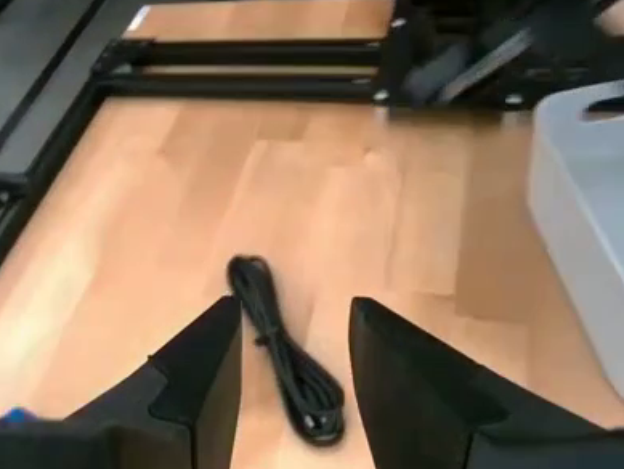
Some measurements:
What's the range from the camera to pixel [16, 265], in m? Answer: I'd estimate 0.436m.
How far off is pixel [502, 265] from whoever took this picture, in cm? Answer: It's roughly 38.3cm from the lens.
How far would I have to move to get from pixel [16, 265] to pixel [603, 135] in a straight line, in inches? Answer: Just about 18.9in.
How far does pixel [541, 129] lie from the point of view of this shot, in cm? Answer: I'd estimate 34.5cm.
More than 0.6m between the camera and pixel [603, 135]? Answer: no
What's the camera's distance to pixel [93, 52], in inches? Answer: 85.2in.
